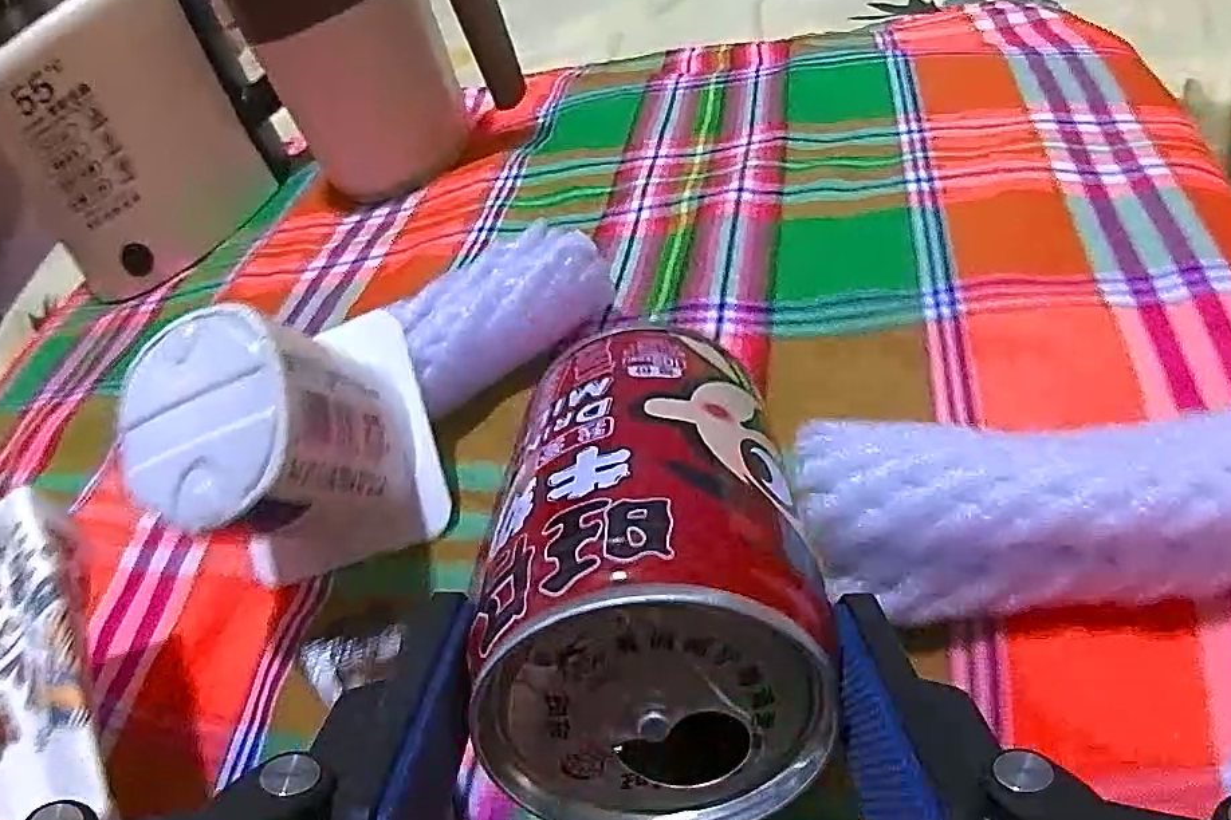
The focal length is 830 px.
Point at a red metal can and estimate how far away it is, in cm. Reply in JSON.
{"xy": [653, 582], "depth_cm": 9.1}
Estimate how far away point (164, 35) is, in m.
0.28
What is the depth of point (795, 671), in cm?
9.4
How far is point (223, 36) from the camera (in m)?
0.31
